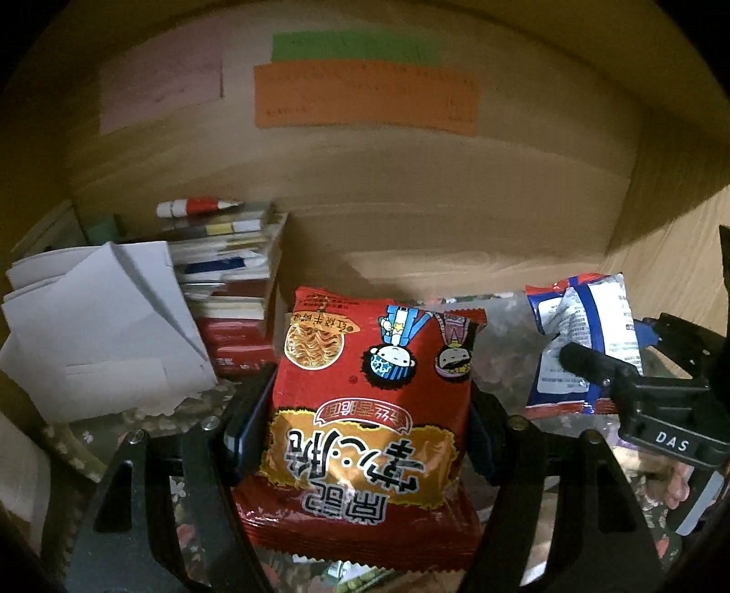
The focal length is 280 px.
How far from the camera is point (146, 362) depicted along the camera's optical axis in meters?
0.169

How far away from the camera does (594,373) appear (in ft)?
0.371

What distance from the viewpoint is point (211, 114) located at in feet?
0.593

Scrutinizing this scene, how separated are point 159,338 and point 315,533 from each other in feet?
0.581

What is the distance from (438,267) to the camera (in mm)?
324

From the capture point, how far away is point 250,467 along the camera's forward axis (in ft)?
0.232

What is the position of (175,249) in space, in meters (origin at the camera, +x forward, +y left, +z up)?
(0.172, 0.140, 0.034)

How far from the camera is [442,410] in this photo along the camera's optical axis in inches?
3.36

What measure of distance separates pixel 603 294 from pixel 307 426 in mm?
187

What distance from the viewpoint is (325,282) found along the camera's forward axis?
314 millimetres

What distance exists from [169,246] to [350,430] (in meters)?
0.192

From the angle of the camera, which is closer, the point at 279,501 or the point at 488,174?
the point at 279,501

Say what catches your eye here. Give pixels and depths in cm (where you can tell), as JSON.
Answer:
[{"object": "red-and-white tube", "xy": [196, 206], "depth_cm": 21.4}, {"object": "green strip", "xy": [354, 46]}, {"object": "red noodle snack bag", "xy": [370, 402], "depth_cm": 8.7}, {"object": "pink note", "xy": [160, 94]}, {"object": "orange paper strip", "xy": [365, 98], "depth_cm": 19.8}]

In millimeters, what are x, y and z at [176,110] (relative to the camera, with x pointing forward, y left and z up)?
(167, 169, 165)

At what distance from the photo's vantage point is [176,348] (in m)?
0.178

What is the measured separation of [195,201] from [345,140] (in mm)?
148

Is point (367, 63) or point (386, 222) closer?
point (367, 63)

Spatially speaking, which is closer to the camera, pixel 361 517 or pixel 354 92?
pixel 361 517
